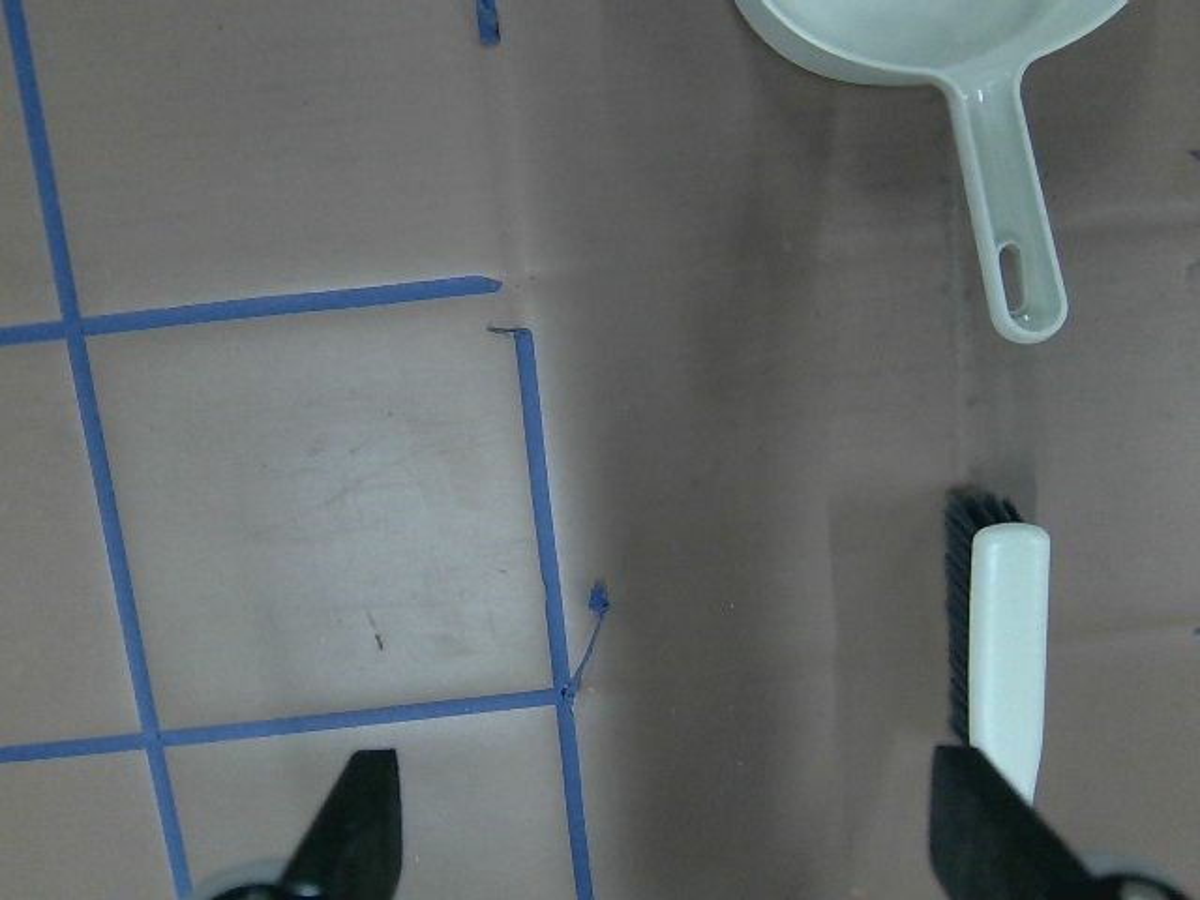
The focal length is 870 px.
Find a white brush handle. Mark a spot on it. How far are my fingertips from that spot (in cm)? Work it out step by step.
Where the fingertips would meet: pixel (672, 765), depth ≈ 16.0 cm
White brush handle: pixel (1009, 554), depth ≈ 43.8 cm
Ahead = object depth − fingertip depth = 43.8 − 16.0 = 27.8 cm
Right of the fingertips ≈ 19.1 cm
Down from the fingertips ≈ -0.7 cm
Straight-line distance = √(ahead² + right² + down²) = √(27.8² + 19.1² + (-0.7)²) = 33.7 cm
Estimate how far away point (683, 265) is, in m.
0.472
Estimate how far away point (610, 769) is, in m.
0.515
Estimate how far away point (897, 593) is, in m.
0.503
